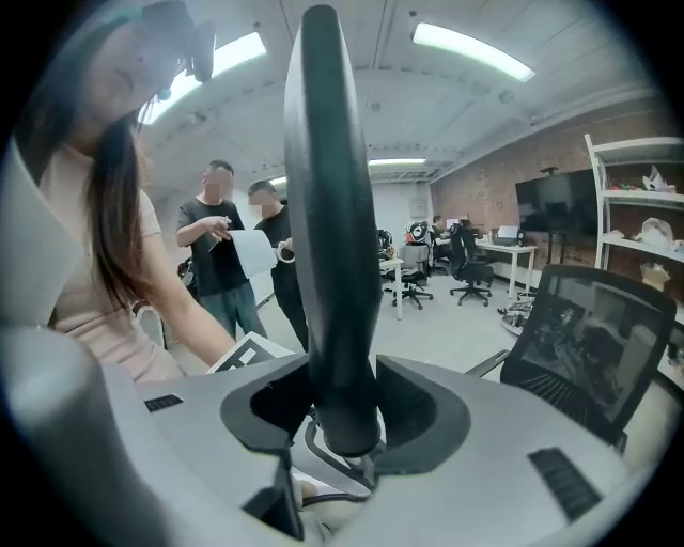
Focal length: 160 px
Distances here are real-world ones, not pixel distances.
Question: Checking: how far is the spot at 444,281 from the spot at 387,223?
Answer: 9.9 ft.

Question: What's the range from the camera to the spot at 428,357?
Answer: 4.6 ft.

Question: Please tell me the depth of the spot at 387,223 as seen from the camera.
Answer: 17.6 ft.

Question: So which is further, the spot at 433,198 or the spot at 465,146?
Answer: The spot at 433,198.

